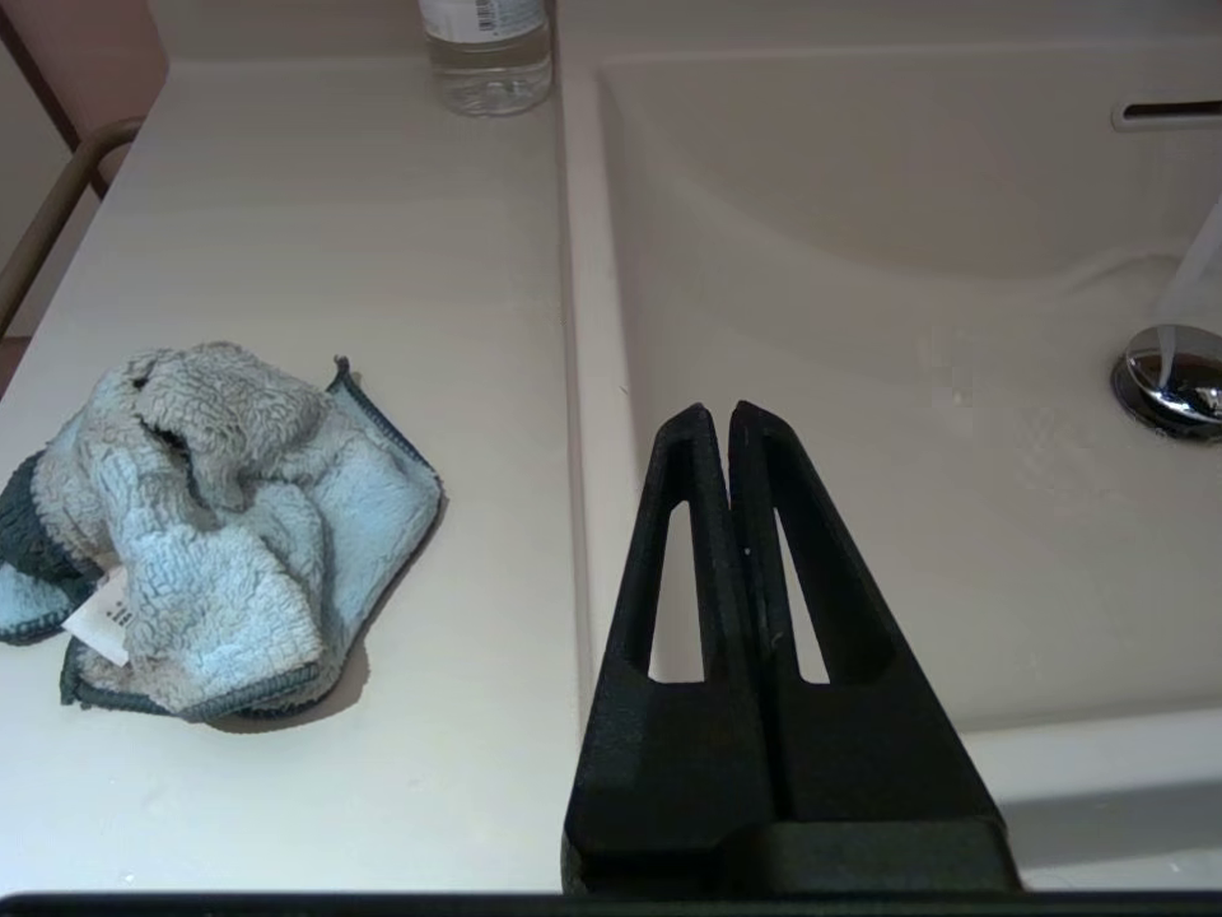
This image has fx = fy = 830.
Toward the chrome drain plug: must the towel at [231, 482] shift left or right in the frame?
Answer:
right
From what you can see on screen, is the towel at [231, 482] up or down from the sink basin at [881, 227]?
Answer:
down
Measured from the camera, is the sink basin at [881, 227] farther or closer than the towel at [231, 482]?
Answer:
farther
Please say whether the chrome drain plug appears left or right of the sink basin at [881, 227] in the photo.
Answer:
right
